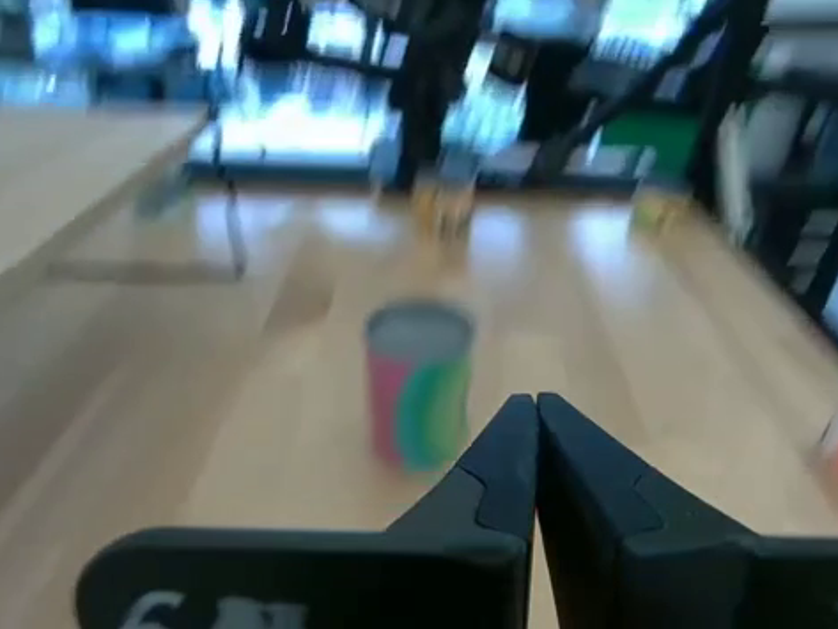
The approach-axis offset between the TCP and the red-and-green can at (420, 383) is 7.2 inches.
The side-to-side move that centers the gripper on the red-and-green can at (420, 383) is 1.6 inches to the left.
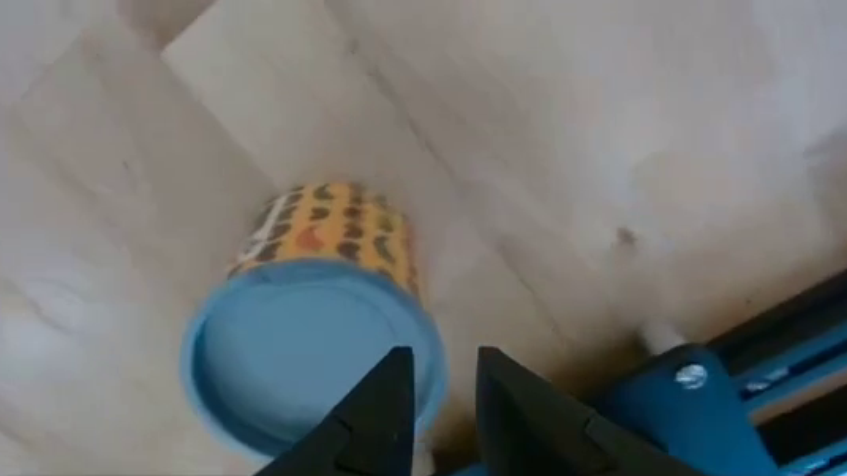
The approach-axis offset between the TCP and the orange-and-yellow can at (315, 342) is 0.6 inches.
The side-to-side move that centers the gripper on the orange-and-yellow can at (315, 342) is 1.2 inches to the left.
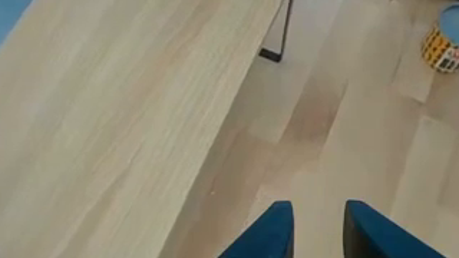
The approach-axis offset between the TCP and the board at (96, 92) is 10.3 inches.
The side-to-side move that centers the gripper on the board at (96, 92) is 5.9 inches to the left.
